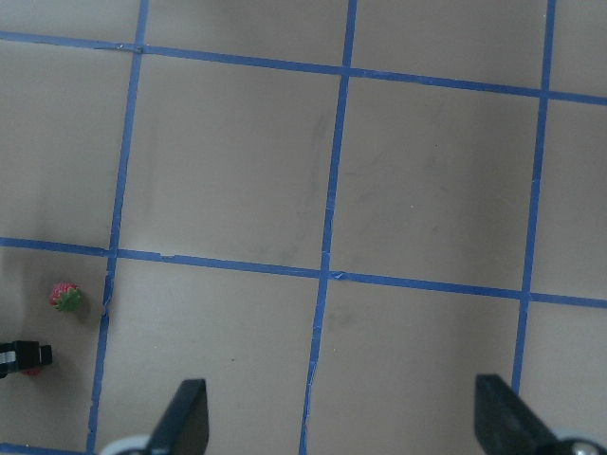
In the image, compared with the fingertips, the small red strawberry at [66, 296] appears higher.
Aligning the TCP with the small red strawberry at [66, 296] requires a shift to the left.
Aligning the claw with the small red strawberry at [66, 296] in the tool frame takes 27.3 centimeters to the left and 4.8 centimeters down.
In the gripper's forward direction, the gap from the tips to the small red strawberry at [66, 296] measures 30.9 centimeters.
